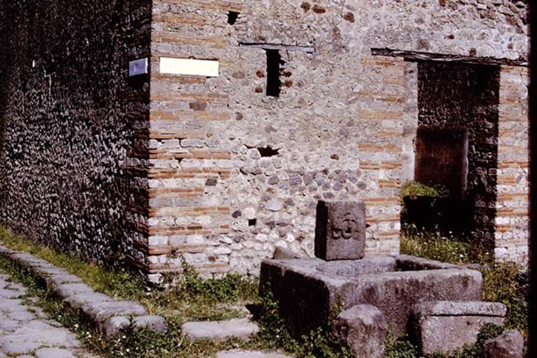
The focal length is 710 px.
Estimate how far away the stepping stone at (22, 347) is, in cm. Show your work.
Endpoints: (0, 349), (40, 345)
Actual size ≈ 32.8 cm
Apparent size = √((40 - 0)² + (349 - 345)²) = 40 px
Depth = focal length · actual size / apparent size = 710 · 32.8 / 40 = 582.2 cm
